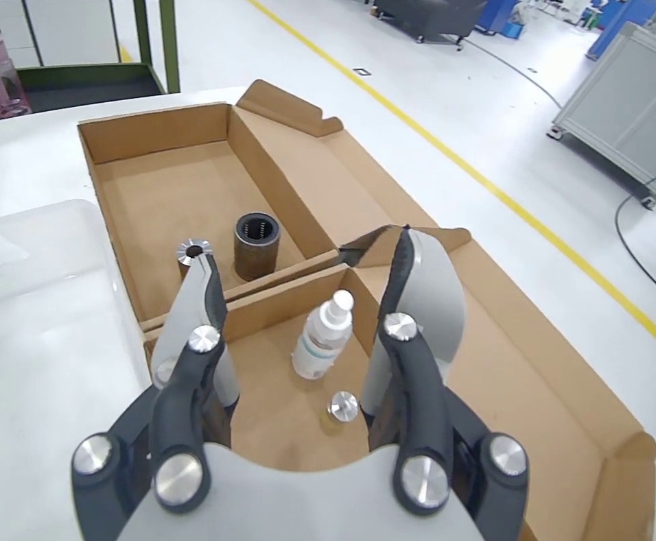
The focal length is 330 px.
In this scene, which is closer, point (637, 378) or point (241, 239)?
point (241, 239)

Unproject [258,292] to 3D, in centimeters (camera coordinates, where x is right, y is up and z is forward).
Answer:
(-7.1, -2.2, 32.7)

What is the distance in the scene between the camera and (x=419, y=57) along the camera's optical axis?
2.857m

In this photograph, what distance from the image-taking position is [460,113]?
231.1 centimetres

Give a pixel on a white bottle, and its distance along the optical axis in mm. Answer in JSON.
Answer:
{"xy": [318, 338], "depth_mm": 278}

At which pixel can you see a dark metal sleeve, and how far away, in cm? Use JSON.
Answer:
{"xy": [256, 241], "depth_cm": 34.9}

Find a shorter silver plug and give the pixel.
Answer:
(191, 251)

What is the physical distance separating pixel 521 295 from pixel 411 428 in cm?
47.6

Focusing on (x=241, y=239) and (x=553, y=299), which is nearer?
(x=241, y=239)

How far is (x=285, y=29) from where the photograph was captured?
250.6 centimetres

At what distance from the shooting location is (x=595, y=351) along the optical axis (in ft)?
4.262

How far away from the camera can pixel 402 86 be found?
2340mm

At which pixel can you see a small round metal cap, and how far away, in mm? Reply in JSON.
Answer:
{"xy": [344, 407], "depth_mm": 292}

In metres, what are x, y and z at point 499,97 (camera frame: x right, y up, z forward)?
(1.475, 1.499, 2.734)

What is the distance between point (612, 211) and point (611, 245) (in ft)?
1.329

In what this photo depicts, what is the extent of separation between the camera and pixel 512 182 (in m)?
1.910

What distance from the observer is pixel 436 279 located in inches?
3.98

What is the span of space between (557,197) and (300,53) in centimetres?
198.5

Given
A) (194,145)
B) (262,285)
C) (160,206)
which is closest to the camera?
(262,285)

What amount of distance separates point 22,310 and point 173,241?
169mm

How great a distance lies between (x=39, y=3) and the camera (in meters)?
1.285
